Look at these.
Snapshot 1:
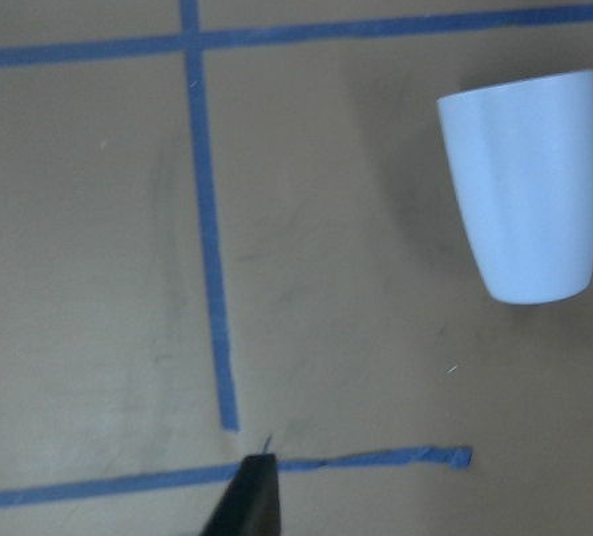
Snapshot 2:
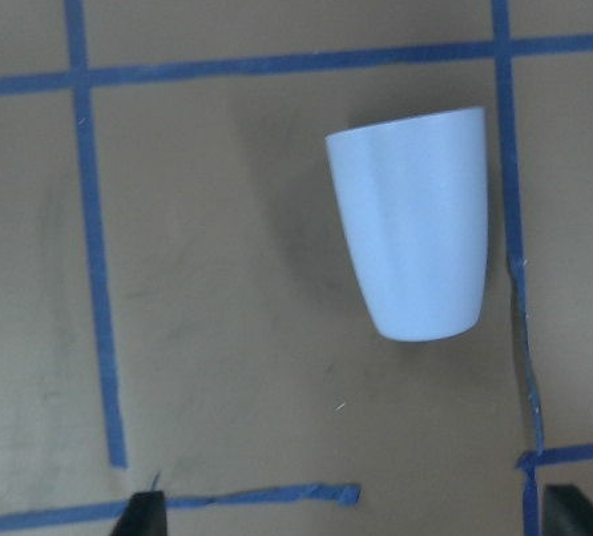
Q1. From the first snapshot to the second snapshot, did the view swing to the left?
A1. no

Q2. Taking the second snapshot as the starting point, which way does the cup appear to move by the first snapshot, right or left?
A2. right

